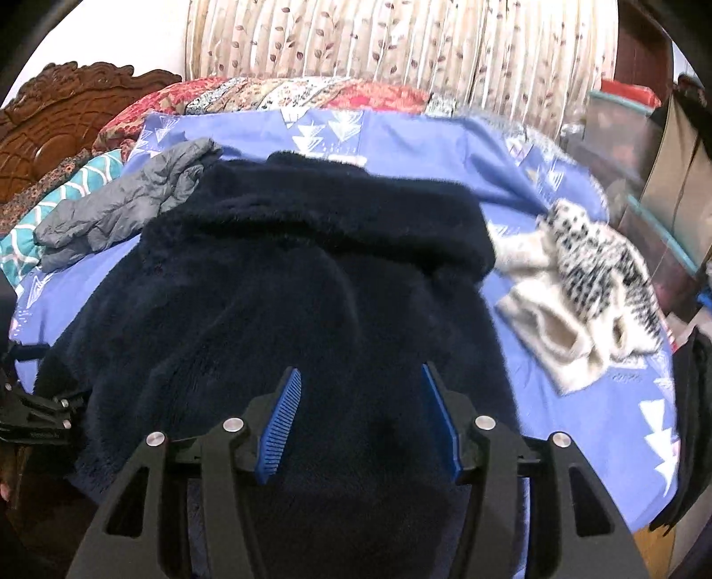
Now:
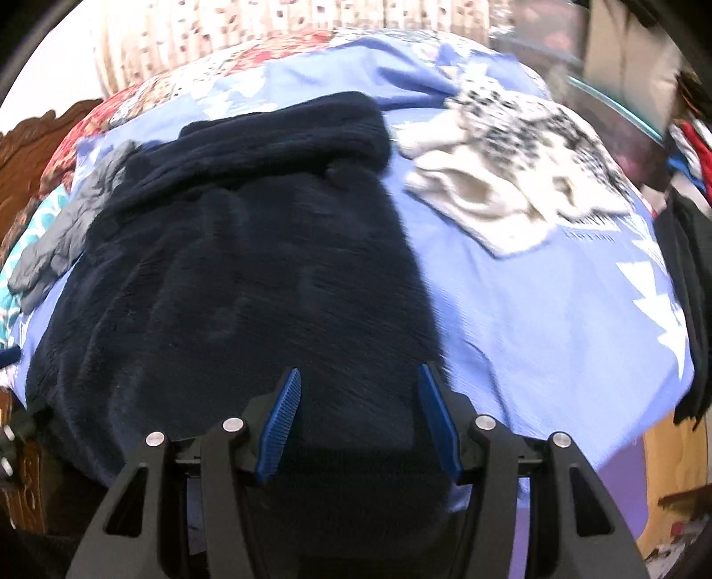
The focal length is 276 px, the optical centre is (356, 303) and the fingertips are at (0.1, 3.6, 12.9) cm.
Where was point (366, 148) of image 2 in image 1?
[474, 260]
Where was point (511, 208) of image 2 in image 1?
[580, 353]
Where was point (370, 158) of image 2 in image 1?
[476, 271]
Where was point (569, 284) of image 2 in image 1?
[604, 422]
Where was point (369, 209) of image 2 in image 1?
[477, 334]
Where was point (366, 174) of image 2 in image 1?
[472, 289]
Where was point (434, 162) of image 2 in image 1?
[530, 294]
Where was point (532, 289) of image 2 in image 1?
[580, 425]
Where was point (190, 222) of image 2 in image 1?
[285, 279]
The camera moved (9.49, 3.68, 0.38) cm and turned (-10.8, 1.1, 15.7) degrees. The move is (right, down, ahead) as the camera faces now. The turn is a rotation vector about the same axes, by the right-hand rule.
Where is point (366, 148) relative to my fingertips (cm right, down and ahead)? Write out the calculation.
In image 1: (474, 260)
Lens distortion: too large to triangulate
Depth ≈ 28.1 cm
Right of the camera ≈ 1.1 cm
Down from the camera ≈ -17.9 cm
From the fingertips = (right, down, depth) − fingertips = (1.1, -17.9, 28.1) − (0.1, 3.6, 12.9) = (1.0, -21.5, 15.2) cm
Between the fingers? no
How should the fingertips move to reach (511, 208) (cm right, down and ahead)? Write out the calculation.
In image 1: (580, 353)
Lens distortion: too large to triangulate
Depth ≈ 23.3 cm
Right of the camera ≈ 15.6 cm
Down from the camera ≈ -9.5 cm
From the fingertips = (right, down, depth) − fingertips = (15.6, -9.5, 23.3) − (0.1, 3.6, 12.9) = (15.5, -13.1, 10.4) cm
Between the fingers? no
